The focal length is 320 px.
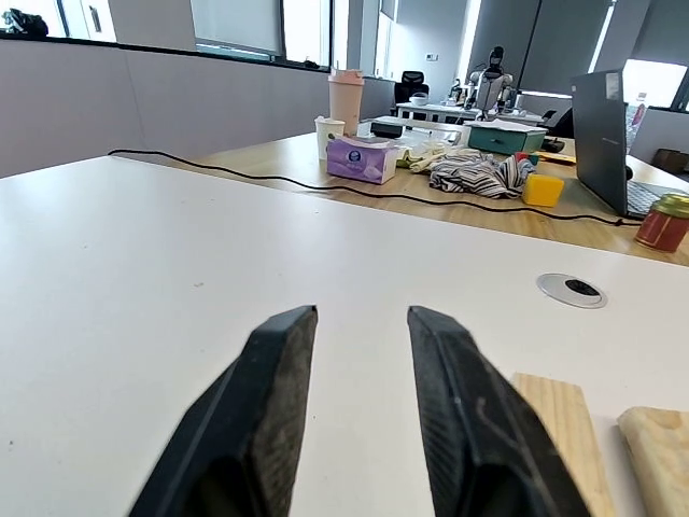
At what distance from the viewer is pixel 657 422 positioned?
0.165 m

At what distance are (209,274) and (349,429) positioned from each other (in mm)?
195

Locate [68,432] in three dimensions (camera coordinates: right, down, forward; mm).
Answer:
(-144, 75, 162)

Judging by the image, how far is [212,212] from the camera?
0.408 m

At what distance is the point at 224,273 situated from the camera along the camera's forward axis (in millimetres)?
295

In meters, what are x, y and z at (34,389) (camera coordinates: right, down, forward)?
(-0.180, 0.060, 0.181)

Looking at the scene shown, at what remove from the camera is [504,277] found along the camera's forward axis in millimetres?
323

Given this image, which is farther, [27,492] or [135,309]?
[135,309]

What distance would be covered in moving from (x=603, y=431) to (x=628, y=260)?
0.279m

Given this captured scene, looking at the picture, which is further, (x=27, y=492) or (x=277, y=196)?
(x=277, y=196)

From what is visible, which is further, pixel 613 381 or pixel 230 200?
pixel 230 200

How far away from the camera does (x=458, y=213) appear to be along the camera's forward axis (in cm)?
52.3

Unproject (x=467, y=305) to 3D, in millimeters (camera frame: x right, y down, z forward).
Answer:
(97, 19, 280)

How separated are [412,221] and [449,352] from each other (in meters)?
0.376

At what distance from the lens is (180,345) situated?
0.218 metres

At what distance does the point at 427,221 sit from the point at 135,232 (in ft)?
1.127

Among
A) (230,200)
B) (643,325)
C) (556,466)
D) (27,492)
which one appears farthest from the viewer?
(230,200)

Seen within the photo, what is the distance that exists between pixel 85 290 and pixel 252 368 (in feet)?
0.900

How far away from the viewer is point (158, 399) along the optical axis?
0.599 feet

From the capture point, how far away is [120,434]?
0.164 metres

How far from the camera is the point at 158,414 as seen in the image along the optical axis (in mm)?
175

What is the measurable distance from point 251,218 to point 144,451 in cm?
29.6

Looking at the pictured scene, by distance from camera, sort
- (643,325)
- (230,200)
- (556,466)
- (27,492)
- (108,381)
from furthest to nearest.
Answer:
1. (230,200)
2. (643,325)
3. (108,381)
4. (27,492)
5. (556,466)
